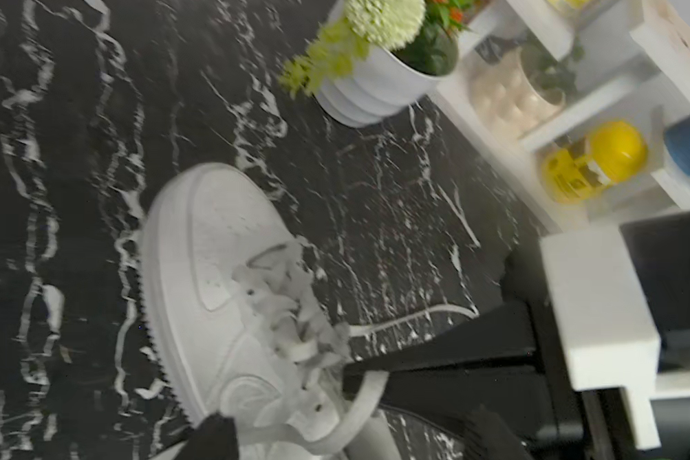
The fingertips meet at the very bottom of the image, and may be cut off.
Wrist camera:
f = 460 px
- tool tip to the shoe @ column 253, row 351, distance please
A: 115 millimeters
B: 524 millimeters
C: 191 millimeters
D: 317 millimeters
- C
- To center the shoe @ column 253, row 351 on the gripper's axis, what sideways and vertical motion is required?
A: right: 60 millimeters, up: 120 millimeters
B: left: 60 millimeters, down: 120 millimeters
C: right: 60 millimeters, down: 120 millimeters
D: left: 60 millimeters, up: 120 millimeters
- B
